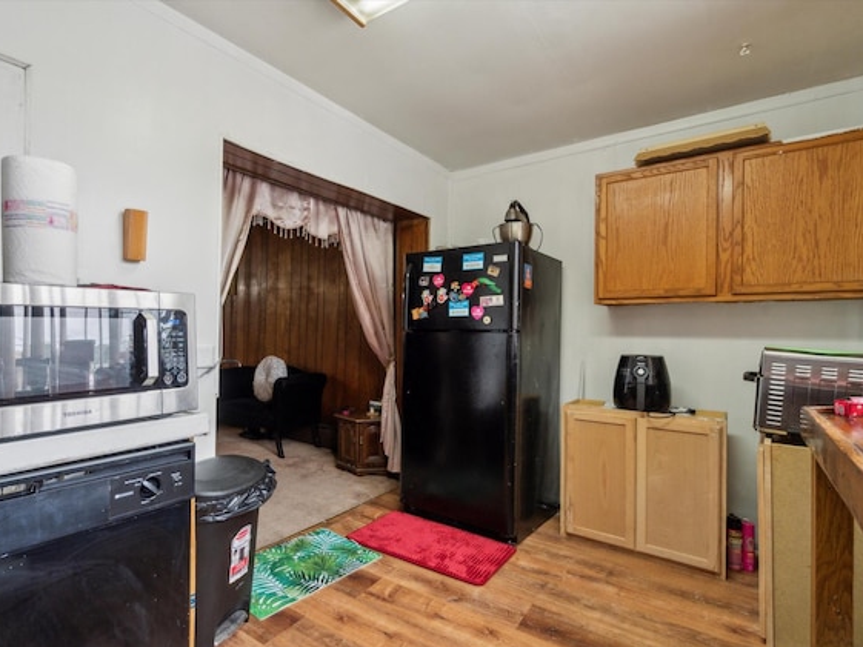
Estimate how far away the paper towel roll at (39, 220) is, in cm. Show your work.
Opposite edges: (36, 156), (38, 284)
Actual span: about 29.8 cm
Apparent span = sqrt((38 - 36)^2 + (284 - 156)^2) = 128 px
Focal length: about 450 px
Depth = focal length * actual span / apparent span = 450 * 29.8 / 128 = 104.8 cm
